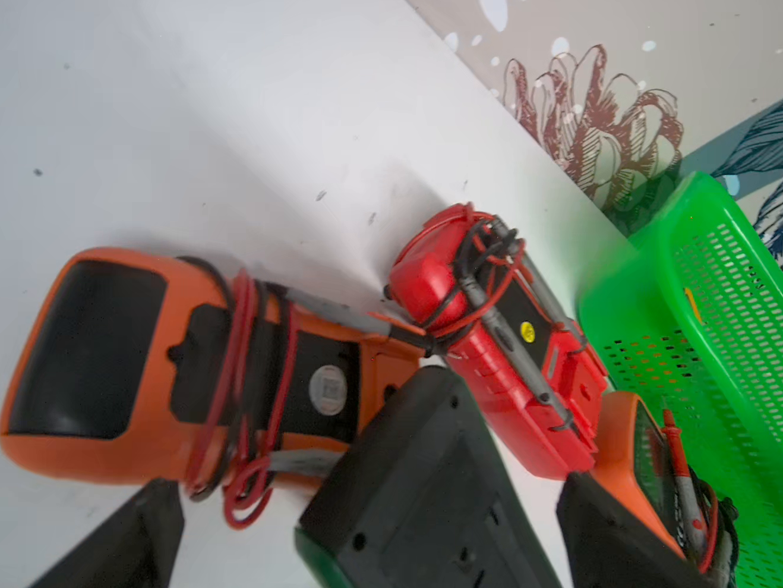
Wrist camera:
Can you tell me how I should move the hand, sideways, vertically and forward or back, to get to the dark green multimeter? right: 19 millimetres, down: 56 millimetres, forward: 28 millimetres
